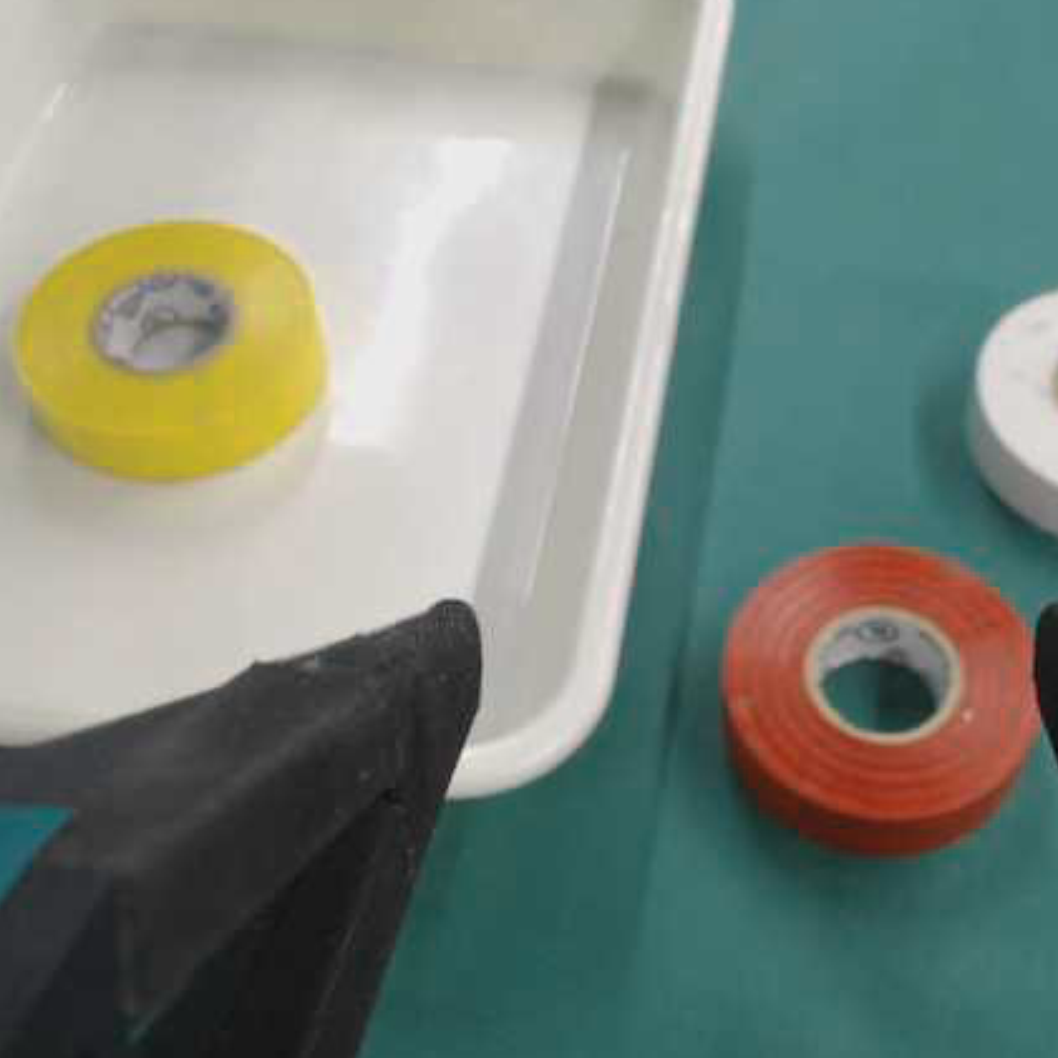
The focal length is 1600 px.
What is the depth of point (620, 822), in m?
0.361
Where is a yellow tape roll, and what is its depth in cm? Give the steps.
Position in the image: (167, 346)
Endpoints: (25, 387), (316, 314)
Size in the image = √((316 - 25)² + (387 - 314)²) = 300 px
Physical size ≈ 7.3 cm
Depth = focal length · physical size / size in the image = 1600 · 7.3 / 300 = 38.9 cm
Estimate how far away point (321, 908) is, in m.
0.135
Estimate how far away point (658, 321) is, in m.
0.393
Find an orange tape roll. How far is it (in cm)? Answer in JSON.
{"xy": [862, 789], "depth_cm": 34.7}
